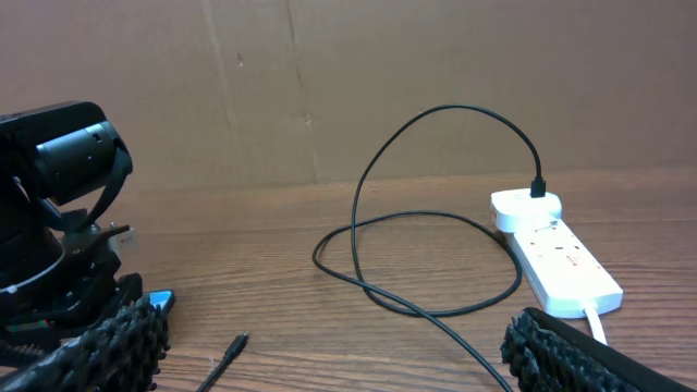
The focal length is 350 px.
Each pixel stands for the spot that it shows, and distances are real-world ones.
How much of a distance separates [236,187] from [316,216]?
22.7 cm

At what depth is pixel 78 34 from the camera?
0.611 m

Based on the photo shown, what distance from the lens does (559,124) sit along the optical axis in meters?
0.552

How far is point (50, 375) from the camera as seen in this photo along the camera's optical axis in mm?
60

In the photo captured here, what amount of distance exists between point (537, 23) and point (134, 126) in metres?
0.705

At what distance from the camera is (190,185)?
0.701 meters

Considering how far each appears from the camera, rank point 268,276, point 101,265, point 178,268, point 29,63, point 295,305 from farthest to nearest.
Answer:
point 29,63
point 178,268
point 268,276
point 295,305
point 101,265

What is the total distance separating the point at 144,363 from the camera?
0.274 feet

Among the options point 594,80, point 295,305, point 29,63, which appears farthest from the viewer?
point 29,63

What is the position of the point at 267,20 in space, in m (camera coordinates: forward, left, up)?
(0.556, 0.123, 0.275)

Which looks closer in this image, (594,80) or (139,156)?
(594,80)

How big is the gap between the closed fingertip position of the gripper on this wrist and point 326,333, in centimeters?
25.4

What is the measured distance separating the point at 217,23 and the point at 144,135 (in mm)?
262

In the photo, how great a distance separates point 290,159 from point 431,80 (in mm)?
279

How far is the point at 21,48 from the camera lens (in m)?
0.637

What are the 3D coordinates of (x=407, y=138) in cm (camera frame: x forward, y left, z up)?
(59.9, -10.6, 9.4)

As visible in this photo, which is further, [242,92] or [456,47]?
[242,92]

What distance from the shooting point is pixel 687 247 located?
370 mm

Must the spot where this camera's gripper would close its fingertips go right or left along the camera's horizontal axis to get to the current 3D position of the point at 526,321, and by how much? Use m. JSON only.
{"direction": "right", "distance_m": 0.047}

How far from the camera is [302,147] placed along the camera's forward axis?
2.077 ft

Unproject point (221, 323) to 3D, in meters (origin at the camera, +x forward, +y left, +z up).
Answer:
(0.359, 0.126, -0.132)

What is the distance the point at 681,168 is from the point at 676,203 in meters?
0.126

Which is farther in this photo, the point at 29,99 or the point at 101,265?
the point at 29,99

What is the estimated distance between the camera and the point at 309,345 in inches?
12.54

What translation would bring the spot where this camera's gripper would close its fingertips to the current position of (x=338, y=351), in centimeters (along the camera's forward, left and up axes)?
(21.5, 0.6, -10.3)

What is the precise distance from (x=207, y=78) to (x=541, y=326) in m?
0.641

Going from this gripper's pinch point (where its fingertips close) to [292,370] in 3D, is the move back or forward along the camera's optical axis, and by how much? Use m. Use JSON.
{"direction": "forward", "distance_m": 0.202}
